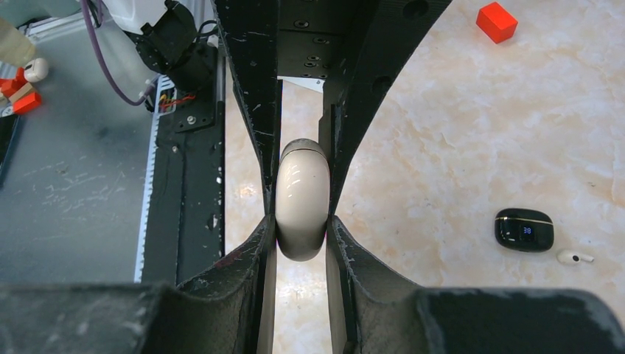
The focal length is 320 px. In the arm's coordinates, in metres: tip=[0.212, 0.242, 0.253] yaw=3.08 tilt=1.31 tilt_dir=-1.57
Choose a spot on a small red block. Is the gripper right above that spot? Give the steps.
Small red block: at (496, 22)
Where the gripper would land: (304, 223)
Error right in the image ≈ 0.218 m
Error up in the image ≈ 0.331 m
Image right, in the arm's axes = (cos(yaw), sin(yaw)) = (cos(3.08), sin(3.08)) = (-0.998, 0.062)
Image up, in the arm's axes = (-sin(yaw), cos(yaw)) = (-0.062, -0.998)
Move = error right * image right + error up * image up = 0.218 * (-0.998, 0.062) + 0.331 * (-0.062, -0.998) = (-0.238, -0.317) m
Target = tip + move = (0.212, 0.242) + (-0.238, -0.317) = (-0.026, -0.075) m
Distance to move = sqrt((-0.238)^2 + (-0.317)^2) = 0.396 m
Lined up (within 0.02 m)? 0.396 >= 0.02, so no
